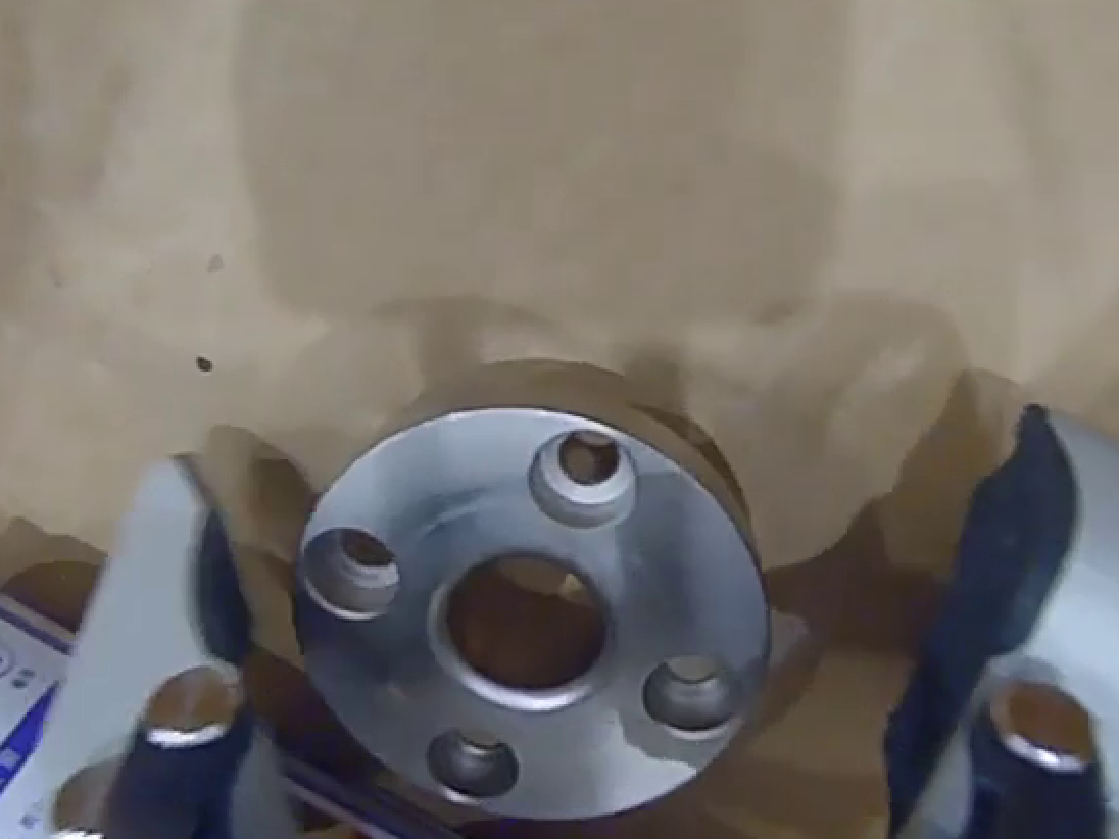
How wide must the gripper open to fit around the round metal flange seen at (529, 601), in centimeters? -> 5.4 cm
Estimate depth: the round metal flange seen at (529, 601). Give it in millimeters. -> 122 mm
